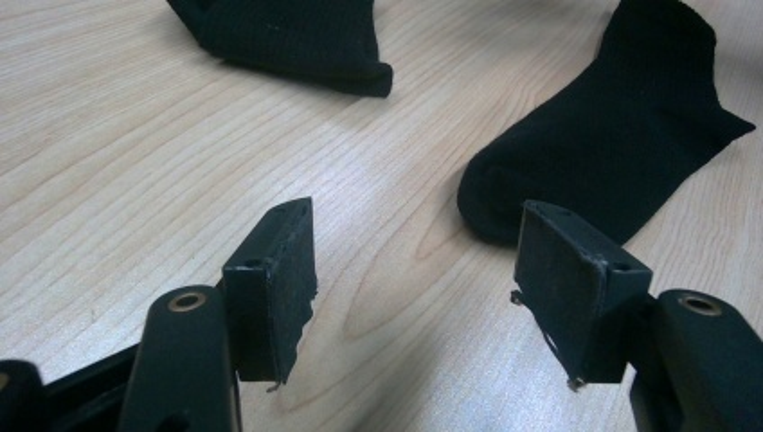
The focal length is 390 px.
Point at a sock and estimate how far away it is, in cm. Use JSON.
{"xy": [600, 153], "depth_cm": 18.4}
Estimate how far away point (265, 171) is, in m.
0.157
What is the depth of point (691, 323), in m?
0.061
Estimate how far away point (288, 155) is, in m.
0.164
